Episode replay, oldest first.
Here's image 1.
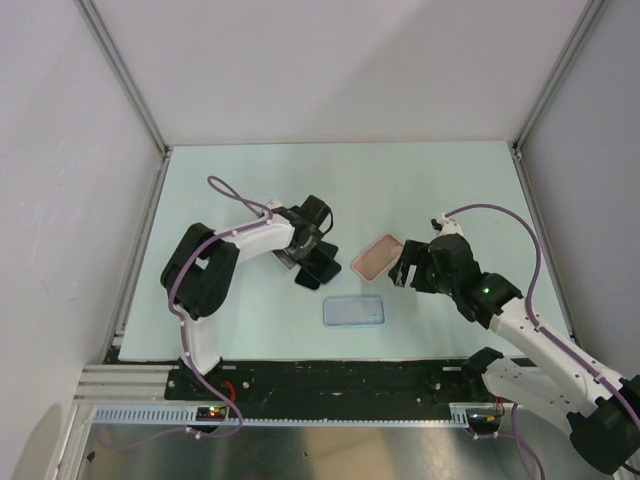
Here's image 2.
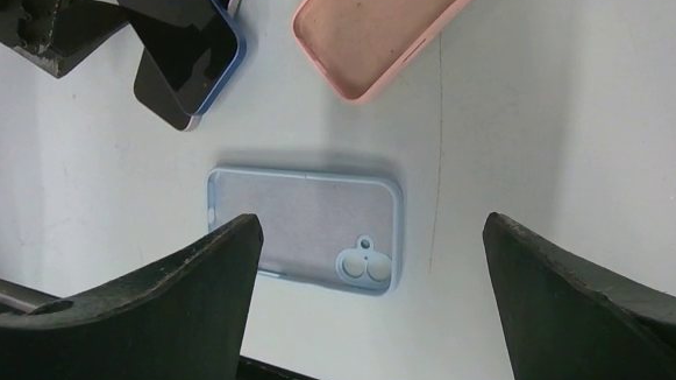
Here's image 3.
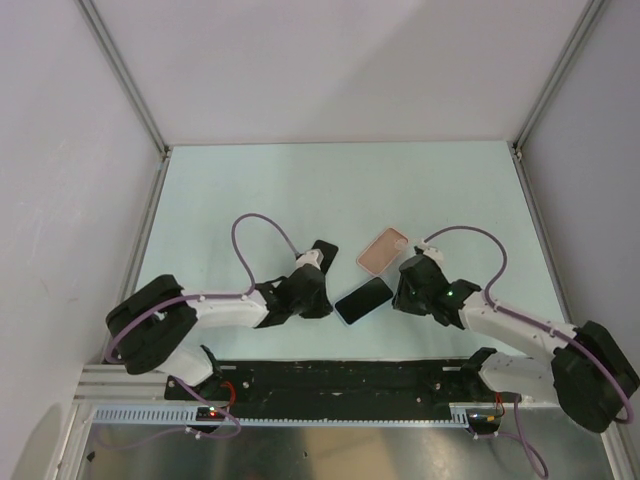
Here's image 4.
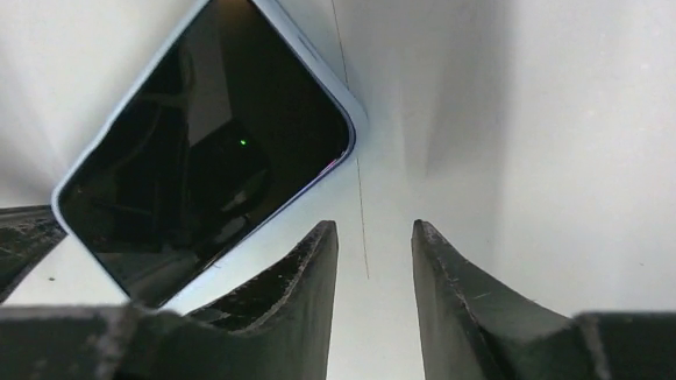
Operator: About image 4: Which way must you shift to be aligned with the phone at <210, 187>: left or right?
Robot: left
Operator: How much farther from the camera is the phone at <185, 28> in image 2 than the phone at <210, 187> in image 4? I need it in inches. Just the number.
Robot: 4.9
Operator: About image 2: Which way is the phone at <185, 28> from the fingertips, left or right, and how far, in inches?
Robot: left 5.1
